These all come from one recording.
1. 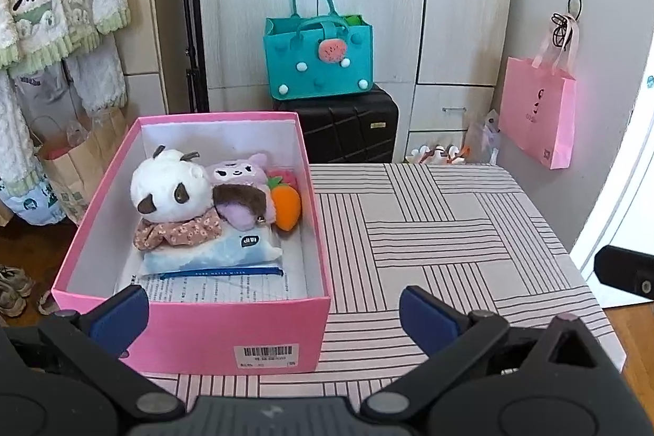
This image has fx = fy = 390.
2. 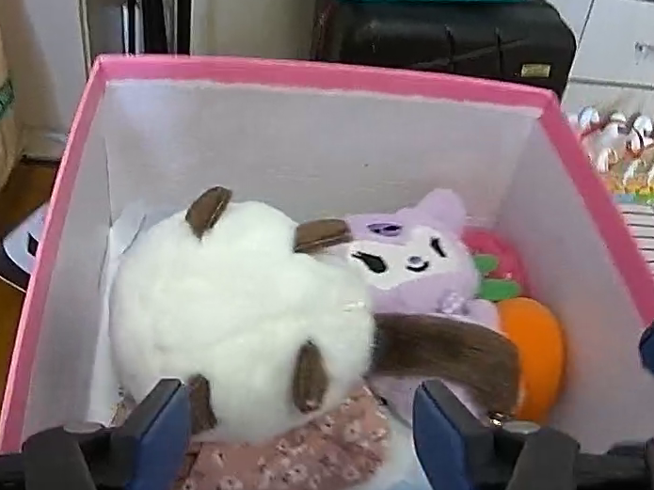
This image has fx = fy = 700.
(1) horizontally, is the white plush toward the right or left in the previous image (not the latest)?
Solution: left
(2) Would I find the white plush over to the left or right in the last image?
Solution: left
